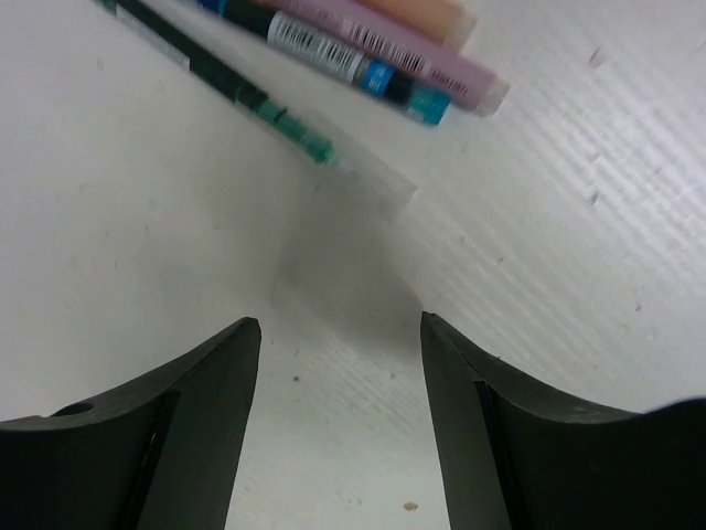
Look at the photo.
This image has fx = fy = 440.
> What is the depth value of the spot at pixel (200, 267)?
16.6 centimetres
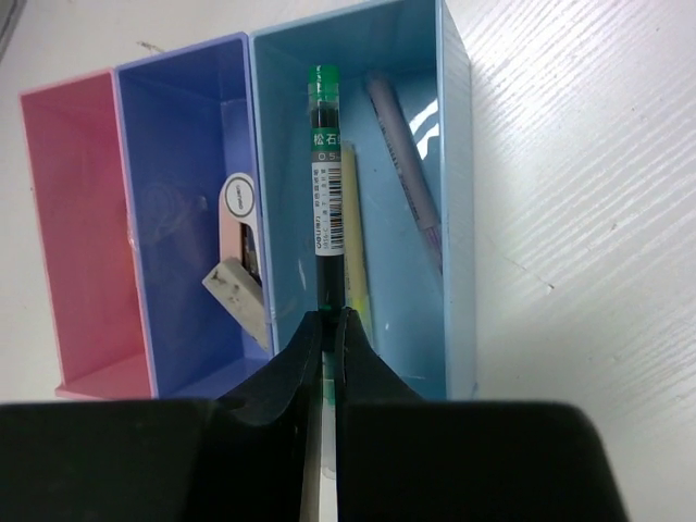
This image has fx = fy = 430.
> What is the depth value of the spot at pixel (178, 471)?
3.1 centimetres
